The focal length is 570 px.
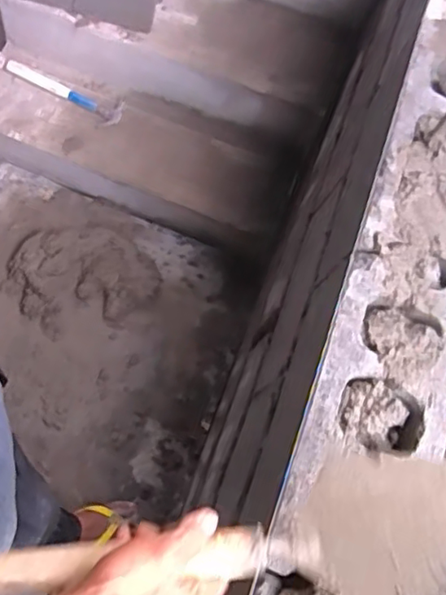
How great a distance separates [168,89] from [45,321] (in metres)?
0.81

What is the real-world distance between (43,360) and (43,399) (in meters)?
0.12

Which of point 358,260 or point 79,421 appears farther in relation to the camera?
point 79,421

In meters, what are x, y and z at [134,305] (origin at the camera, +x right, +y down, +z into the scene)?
(-0.265, 0.022, 1.665)

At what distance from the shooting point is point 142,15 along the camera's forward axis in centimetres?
154.9

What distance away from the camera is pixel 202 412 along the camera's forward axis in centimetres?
159.9

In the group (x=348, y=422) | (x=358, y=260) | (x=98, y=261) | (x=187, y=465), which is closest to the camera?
(x=348, y=422)

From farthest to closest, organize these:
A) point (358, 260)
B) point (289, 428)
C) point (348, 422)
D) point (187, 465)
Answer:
1. point (187, 465)
2. point (289, 428)
3. point (358, 260)
4. point (348, 422)

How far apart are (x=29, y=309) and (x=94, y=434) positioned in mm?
391

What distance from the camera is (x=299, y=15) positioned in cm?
171.7

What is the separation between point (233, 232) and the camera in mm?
1741

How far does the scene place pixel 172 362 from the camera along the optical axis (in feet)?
5.38

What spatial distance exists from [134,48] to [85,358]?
0.92 meters

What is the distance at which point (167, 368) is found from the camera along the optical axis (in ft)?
5.34

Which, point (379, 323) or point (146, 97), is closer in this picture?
point (379, 323)

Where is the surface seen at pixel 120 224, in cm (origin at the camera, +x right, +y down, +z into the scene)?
(-32.7, -23.3, 177.3)

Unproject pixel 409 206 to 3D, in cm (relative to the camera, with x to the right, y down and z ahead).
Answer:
(24.3, -12.4, 81.2)

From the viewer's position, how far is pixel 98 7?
1571 mm

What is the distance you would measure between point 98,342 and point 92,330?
3.8cm

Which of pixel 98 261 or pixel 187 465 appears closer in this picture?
pixel 187 465

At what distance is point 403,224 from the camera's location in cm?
79.9

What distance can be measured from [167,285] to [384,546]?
1289 mm

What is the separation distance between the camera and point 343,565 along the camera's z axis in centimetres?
51.4
